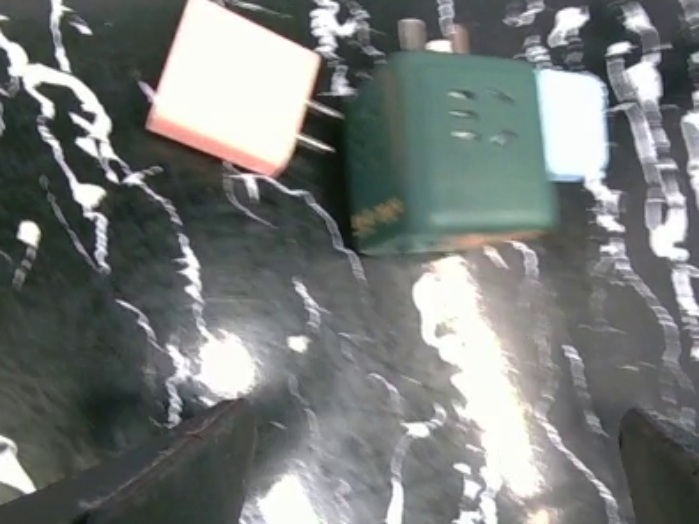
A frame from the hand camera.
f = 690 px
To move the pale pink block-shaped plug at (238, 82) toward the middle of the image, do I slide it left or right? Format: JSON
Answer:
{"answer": "right"}
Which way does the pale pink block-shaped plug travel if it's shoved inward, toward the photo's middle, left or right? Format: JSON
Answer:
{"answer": "right"}
